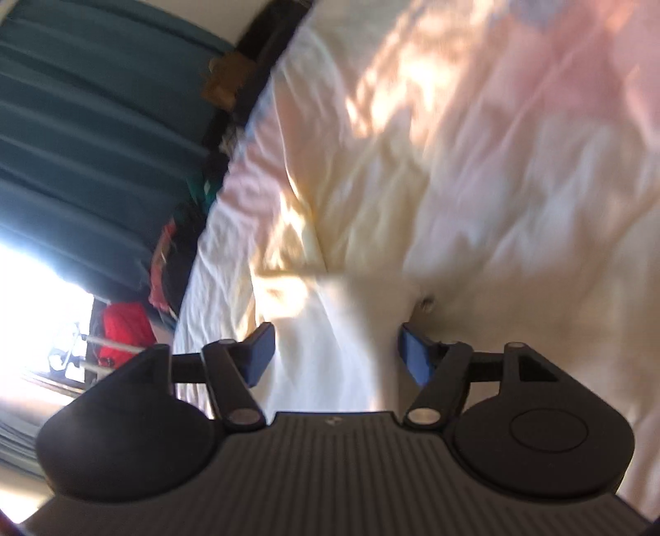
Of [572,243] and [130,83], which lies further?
[130,83]

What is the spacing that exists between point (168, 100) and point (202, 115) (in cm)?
21.4

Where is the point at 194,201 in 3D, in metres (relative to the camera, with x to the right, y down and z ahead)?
(-0.569, -0.220, 1.136)

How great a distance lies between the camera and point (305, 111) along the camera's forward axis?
16.78 inches

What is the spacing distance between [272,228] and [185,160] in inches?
51.42

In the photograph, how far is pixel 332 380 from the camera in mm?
229

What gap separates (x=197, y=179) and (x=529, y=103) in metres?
1.219

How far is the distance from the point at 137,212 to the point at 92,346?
2.283 feet

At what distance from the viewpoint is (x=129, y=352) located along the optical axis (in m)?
1.085

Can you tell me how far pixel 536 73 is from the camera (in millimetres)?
163

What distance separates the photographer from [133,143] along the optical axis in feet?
4.039

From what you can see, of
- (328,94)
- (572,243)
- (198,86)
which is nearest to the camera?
(572,243)

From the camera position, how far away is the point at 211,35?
4.341ft

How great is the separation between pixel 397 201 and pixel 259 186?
26.6cm

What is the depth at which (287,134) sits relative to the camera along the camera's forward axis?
42.8 centimetres

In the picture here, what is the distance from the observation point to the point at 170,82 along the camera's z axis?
127.4 cm

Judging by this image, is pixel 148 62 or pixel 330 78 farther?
pixel 148 62

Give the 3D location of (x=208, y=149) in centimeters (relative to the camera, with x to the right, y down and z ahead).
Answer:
(-67.0, -55.7, 145.0)

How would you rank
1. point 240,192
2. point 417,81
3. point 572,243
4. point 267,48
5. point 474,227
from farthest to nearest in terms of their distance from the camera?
point 267,48 → point 240,192 → point 417,81 → point 474,227 → point 572,243

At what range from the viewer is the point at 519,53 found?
0.175m

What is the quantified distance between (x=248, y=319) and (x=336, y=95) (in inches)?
12.64

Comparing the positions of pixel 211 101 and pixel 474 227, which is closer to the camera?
pixel 474 227

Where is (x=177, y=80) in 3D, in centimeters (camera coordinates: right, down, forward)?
(-85.0, -94.4, 129.6)
